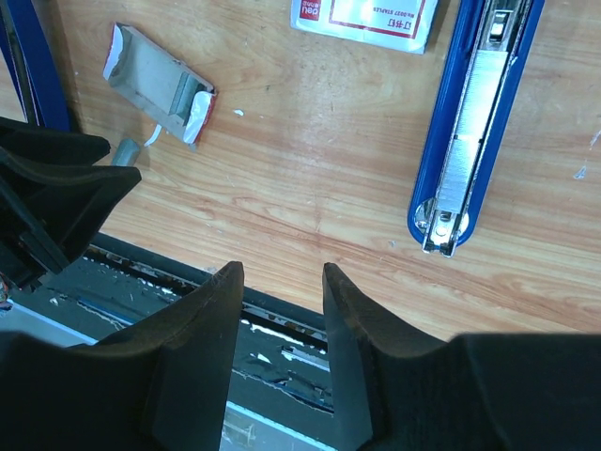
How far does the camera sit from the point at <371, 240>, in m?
0.237 m
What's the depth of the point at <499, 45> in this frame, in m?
0.145 m
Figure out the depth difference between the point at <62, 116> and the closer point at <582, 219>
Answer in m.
0.083 m
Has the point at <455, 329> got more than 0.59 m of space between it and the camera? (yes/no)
no
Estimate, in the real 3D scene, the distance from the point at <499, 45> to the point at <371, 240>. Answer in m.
0.128 m
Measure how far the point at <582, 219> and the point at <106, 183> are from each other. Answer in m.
0.275 m
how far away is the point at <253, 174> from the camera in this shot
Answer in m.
0.247 m
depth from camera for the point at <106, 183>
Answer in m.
0.234 m
